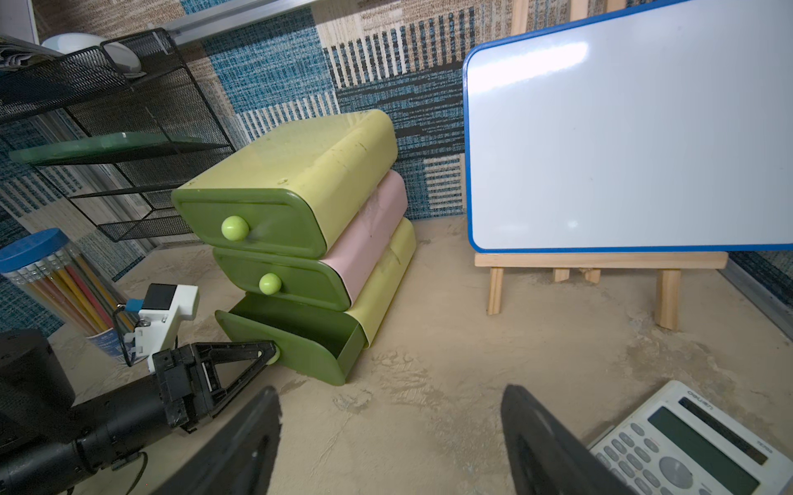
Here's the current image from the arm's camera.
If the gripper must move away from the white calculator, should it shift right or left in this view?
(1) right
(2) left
2
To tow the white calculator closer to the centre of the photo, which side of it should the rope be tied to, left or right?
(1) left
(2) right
1
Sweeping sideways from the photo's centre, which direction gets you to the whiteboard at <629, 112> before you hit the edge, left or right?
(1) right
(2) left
1
